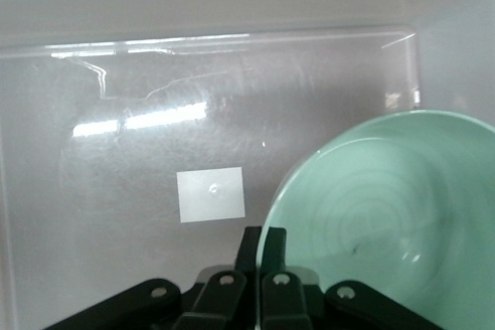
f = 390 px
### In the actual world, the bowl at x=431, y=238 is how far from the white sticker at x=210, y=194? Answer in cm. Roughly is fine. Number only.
15

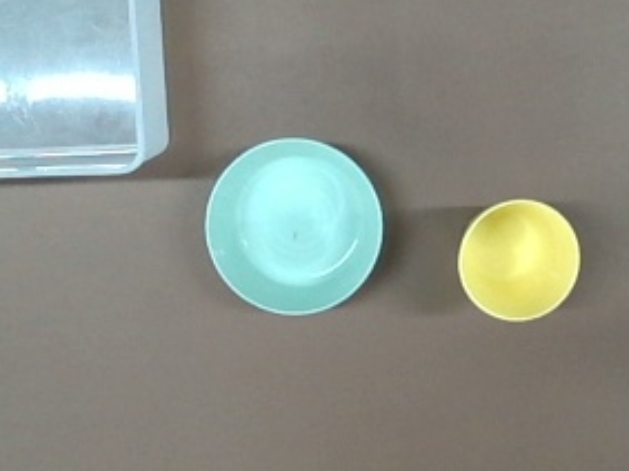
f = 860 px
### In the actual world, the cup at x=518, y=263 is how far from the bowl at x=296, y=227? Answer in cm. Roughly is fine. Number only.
16

